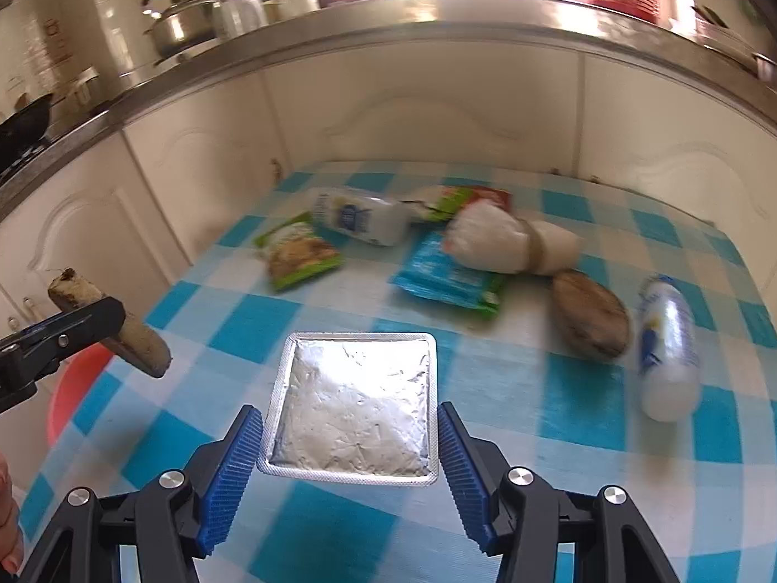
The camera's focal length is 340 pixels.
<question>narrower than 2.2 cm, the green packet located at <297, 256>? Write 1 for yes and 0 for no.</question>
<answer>0</answer>
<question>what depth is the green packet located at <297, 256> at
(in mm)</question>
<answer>264 mm.</answer>
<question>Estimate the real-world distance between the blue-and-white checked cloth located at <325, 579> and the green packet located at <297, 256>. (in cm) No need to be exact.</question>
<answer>22 cm.</answer>
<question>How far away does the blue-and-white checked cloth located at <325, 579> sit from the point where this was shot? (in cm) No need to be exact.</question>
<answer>12 cm.</answer>
